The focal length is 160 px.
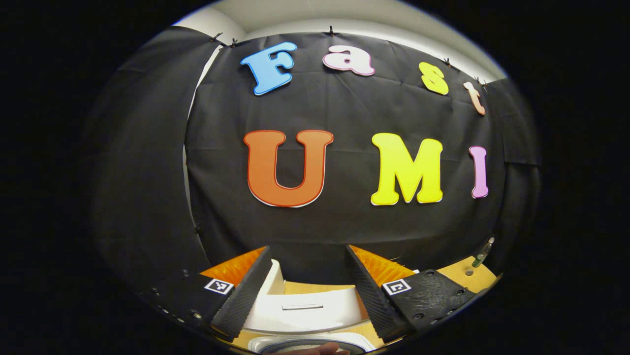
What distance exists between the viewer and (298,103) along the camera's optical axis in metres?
0.522

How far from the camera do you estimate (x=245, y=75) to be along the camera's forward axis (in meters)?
0.495

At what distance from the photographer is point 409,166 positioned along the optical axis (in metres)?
0.529

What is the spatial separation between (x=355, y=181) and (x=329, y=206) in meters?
0.137

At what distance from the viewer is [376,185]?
541 mm

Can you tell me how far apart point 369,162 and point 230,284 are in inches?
21.82

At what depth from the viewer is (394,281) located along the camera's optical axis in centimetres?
6.6

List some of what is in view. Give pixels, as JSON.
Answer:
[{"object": "open rice cooker", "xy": [305, 311]}]

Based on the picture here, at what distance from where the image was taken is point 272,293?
1.017 feet

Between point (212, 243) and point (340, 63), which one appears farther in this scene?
point (212, 243)

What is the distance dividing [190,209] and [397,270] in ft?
2.301

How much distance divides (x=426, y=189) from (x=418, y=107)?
1.311ft

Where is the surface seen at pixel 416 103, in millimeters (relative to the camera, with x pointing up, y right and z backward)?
(384, 442, -500)

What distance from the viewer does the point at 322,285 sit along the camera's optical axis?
1.535ft

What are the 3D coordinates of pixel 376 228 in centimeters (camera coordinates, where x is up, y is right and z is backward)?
(-20.5, 23.4, -54.3)

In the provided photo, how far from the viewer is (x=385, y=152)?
0.531 metres
